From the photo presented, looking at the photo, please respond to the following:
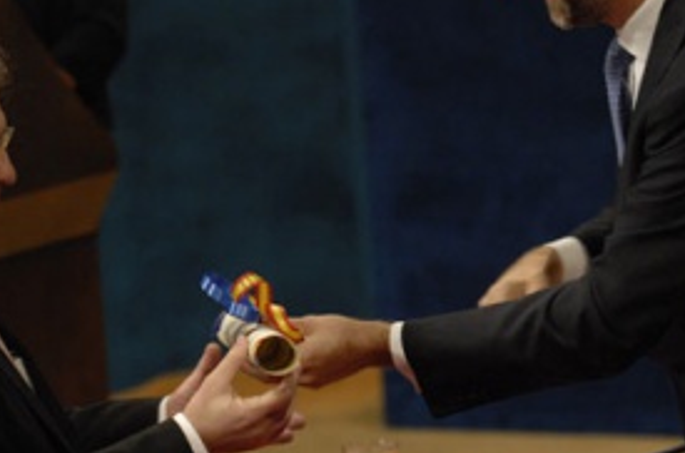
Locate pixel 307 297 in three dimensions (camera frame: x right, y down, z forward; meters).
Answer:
(-0.13, 0.26, 18.45)

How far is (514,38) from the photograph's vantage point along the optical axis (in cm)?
1540

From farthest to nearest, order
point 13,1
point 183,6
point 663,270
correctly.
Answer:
point 183,6 → point 13,1 → point 663,270

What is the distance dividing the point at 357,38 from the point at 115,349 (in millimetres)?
2097

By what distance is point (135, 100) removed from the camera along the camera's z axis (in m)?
18.3

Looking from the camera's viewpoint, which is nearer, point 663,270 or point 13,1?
point 663,270

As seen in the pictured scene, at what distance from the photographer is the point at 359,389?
697 inches

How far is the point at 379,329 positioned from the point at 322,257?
465 inches

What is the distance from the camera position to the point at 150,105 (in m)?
18.3

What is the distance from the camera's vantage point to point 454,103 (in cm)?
1565

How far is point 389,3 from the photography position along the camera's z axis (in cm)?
1563

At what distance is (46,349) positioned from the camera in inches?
411

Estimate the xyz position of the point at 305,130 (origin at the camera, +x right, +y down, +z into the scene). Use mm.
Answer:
(-136, -349, 18306)

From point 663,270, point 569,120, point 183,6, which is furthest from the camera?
point 183,6

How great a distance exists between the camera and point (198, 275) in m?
18.3

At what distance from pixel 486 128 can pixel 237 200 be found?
295 centimetres

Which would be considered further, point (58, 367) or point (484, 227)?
point (484, 227)

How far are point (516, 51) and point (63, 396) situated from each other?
510 cm

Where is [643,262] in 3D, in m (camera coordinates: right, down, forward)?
(0.37, 0.04, 6.13)

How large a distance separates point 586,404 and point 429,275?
25.7 inches

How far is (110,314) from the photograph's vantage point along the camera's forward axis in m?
18.1

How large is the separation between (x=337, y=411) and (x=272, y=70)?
5.76ft

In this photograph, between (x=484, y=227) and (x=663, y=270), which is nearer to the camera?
(x=663, y=270)
